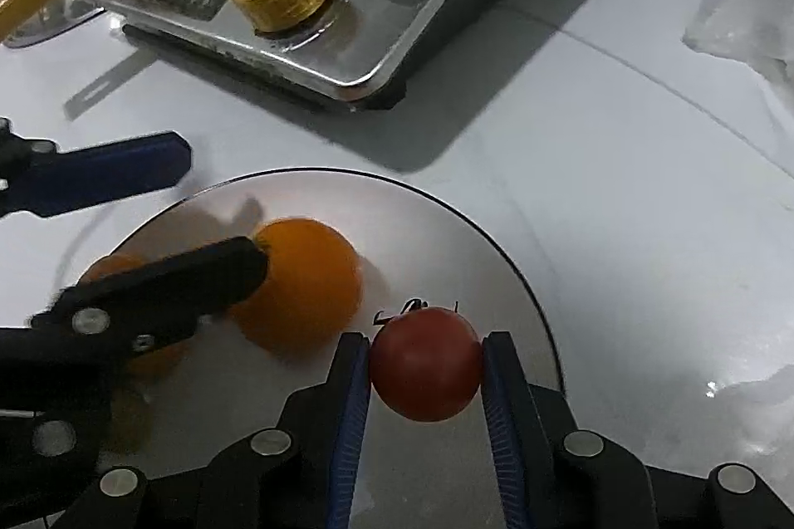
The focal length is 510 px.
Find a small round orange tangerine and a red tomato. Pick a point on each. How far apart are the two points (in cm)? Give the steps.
Small round orange tangerine: at (308, 296), depth ≈ 14.5 cm
Red tomato: at (423, 352), depth ≈ 11.3 cm
Gap in the image plane ≈ 3.4 cm
Depth gap = 14.5 − 11.3 = 3.2 cm
Total distance = √(gap in the image plane² + depth gap²) = √(3.4² + 3.2²) = 4.7 cm
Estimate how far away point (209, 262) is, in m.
0.113
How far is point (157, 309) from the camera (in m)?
0.101
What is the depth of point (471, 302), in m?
0.157
